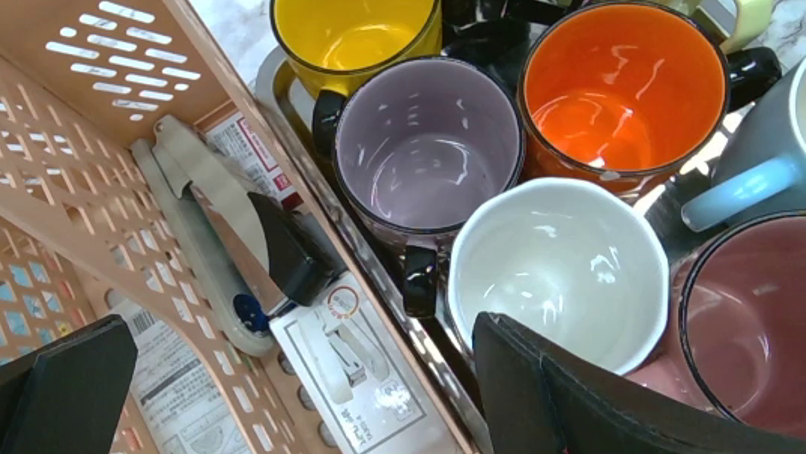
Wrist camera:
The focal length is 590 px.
**Question:** State the distance between the gripper fingertips and the purple cup at [430, 142].
**Answer:** Something like 225 millimeters.

